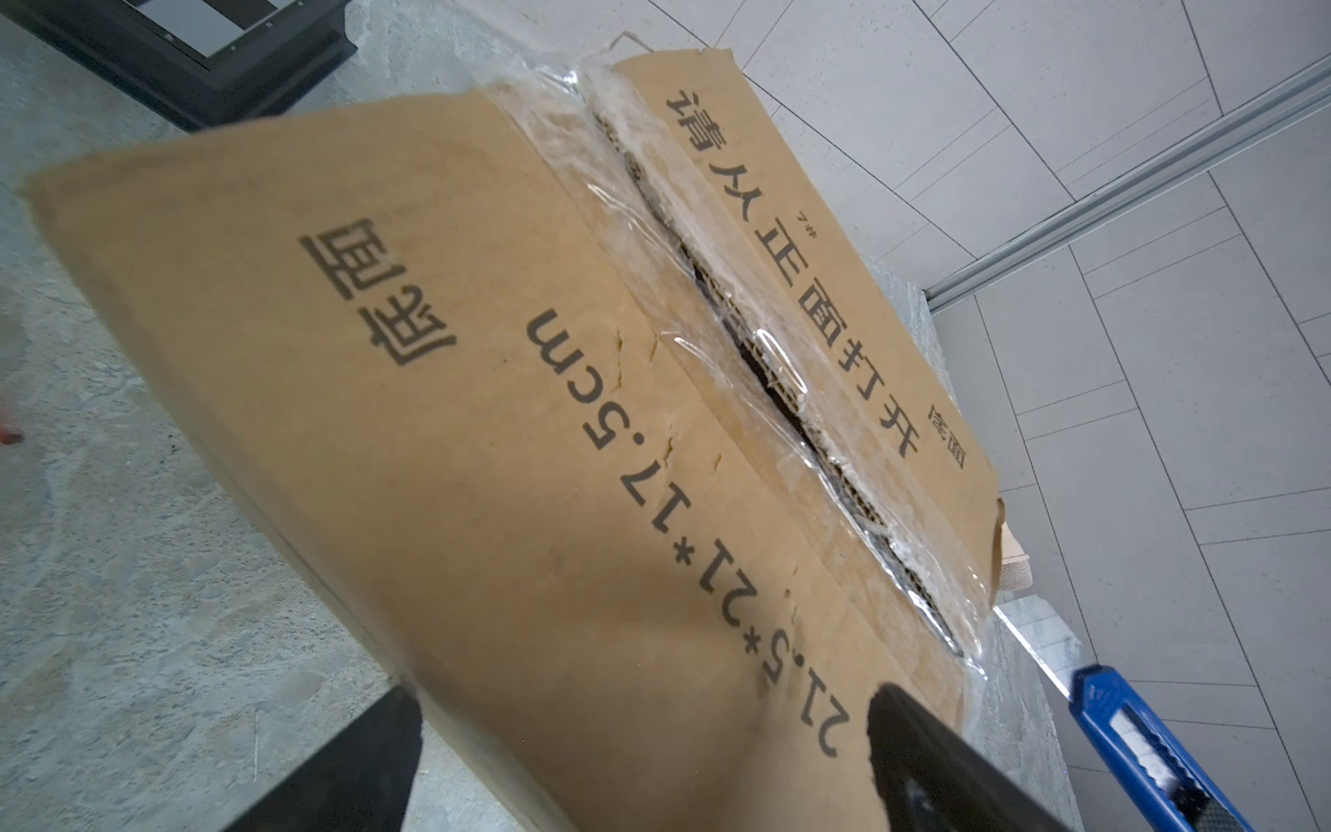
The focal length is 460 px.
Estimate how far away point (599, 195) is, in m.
0.12
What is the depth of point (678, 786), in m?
0.09
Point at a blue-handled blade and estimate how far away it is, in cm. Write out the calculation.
Position in the image: (1167, 784)
Endpoints: (1093, 745), (1145, 702)
Size in the image = sqrt((1145 - 1093)^2 + (745 - 702)^2) = 67 px
Physical size: about 2.5 cm
Distance = focal length * physical size / size in the image = 460 * 2.5 / 67 = 17.2 cm
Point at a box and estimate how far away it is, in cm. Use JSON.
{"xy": [395, 292], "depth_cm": 8.5}
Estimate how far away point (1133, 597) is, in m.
0.57
